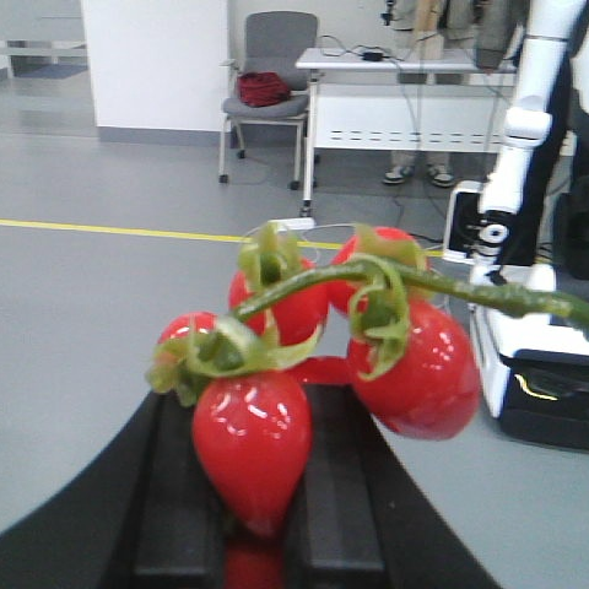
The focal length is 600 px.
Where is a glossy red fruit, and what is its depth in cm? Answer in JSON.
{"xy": [427, 398], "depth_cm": 10.1}
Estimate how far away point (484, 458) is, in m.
1.596
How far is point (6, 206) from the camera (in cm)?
335.5
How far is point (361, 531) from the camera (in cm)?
8.2
